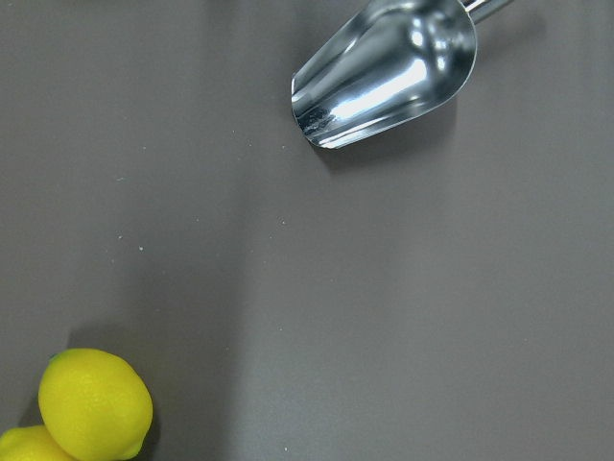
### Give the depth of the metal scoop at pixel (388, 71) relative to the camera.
approx. 345mm

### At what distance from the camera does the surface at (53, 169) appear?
approx. 367mm

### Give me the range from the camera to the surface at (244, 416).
approx. 358mm

